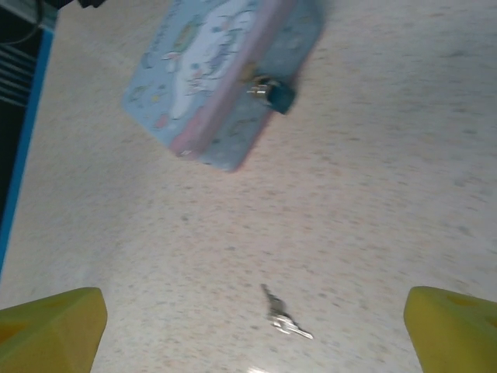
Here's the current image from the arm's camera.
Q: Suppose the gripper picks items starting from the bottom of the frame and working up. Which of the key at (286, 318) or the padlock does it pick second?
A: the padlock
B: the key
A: A
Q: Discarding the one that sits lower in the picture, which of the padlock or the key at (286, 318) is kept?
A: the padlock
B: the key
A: A
